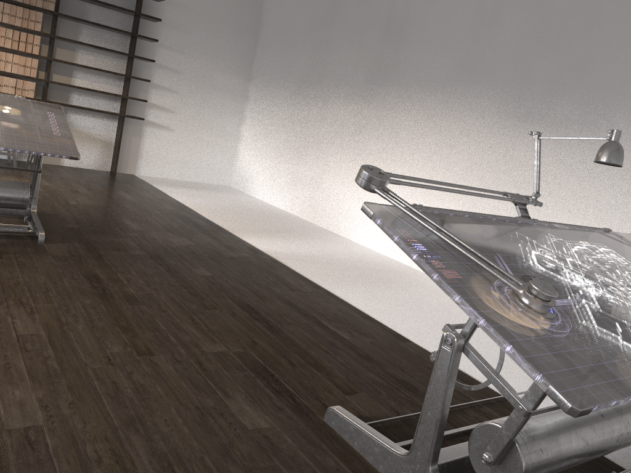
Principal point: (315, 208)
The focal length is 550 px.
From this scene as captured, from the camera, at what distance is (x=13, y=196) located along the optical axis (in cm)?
373

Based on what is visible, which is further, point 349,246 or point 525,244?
point 349,246

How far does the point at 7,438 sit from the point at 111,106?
6.38m

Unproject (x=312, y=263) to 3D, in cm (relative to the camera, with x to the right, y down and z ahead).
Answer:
(-3, 48, 475)

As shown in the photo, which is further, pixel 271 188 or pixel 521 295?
pixel 271 188

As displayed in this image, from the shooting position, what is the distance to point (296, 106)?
7350 millimetres

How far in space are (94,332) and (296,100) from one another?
209 inches

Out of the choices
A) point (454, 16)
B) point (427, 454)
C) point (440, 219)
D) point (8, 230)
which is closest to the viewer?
point (427, 454)

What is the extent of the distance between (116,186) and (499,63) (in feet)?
14.7

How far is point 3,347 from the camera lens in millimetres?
2237

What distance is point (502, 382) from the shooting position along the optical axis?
1.60m

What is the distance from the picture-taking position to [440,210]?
2.12 meters

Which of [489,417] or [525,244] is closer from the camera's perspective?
[525,244]

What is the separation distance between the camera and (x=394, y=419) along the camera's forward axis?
2.28 metres

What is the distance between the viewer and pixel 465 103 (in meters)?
5.06

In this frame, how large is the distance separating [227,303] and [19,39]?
16.8 ft

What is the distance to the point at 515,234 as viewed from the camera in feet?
7.24

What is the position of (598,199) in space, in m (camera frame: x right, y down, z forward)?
(2.07, -0.06, 4.01)

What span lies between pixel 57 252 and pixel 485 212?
3.41 metres

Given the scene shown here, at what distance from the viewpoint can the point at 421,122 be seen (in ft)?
18.0

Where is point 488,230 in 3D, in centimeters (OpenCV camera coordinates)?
(67, 9, 213)

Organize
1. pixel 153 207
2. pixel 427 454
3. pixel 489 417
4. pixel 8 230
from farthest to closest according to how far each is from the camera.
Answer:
1. pixel 153 207
2. pixel 8 230
3. pixel 489 417
4. pixel 427 454

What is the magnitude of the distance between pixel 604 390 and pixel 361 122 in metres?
5.09
